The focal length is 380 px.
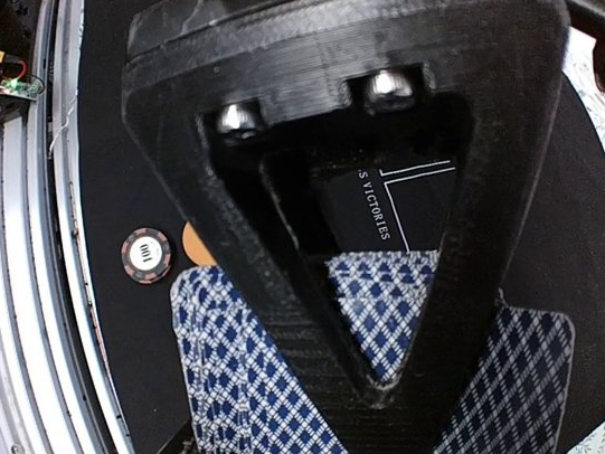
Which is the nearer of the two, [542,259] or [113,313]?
[113,313]

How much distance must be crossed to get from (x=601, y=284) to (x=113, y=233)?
49.0 cm

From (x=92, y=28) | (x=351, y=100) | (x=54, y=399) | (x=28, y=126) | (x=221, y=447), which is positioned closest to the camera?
(x=351, y=100)

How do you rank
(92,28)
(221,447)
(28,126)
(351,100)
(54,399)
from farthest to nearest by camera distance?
1. (92,28)
2. (28,126)
3. (54,399)
4. (221,447)
5. (351,100)

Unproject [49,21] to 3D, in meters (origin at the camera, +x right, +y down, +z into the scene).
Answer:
(-0.298, -0.237, 0.333)

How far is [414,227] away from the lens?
1.039ft

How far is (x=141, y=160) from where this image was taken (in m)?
0.299

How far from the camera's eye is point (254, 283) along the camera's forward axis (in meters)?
0.059

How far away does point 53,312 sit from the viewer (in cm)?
25.7

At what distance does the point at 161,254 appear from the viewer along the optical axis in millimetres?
273

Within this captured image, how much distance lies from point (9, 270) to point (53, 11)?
306 mm

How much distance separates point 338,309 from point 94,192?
11.28 inches

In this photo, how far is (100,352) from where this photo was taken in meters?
0.261

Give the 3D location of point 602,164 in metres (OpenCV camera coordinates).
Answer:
(0.383, -0.080, 0.379)

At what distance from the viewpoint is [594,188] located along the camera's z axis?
1.198 feet

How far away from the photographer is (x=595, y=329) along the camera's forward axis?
316 millimetres

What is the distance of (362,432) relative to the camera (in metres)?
0.063

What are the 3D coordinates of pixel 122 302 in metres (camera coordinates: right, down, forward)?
(-0.138, 0.057, 0.267)

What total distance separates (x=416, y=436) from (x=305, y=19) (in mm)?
70

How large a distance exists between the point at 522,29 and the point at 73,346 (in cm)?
32.7

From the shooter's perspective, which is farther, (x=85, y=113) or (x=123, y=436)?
(x=85, y=113)

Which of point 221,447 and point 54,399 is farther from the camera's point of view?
point 54,399

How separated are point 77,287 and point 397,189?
0.929 ft
